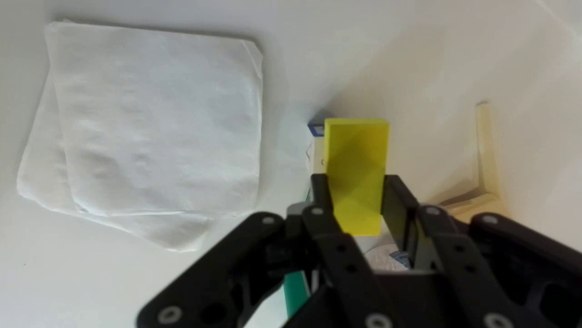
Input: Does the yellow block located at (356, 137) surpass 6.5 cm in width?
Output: No.
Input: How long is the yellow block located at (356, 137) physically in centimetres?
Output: 6.0 cm.
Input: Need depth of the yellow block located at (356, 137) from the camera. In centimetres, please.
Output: 15.9 cm.
